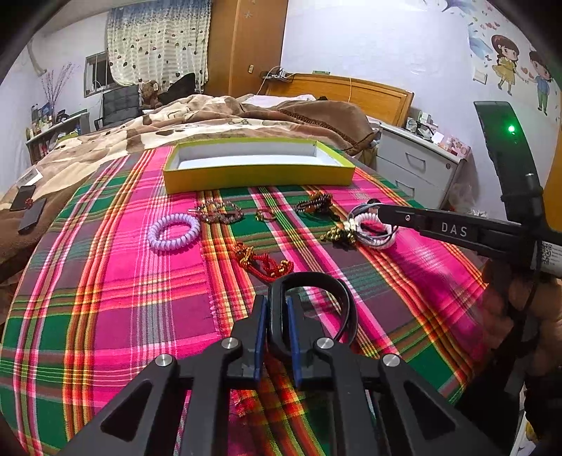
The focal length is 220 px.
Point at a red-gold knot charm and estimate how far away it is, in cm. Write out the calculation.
Location: (263, 261)
Edges: (256, 277), (266, 253)
Size in pixels = sqrt((266 - 256)^2 + (277 - 253)^2) = 26 px
Actual size: about 2.1 cm
Distance from the camera = focal length * actual size / size in pixels = 220 * 2.1 / 26 = 17.8 cm
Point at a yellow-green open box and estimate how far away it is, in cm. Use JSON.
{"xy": [258, 173], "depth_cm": 27.5}
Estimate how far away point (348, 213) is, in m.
0.261
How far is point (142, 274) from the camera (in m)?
0.155
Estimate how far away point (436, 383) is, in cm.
10.1
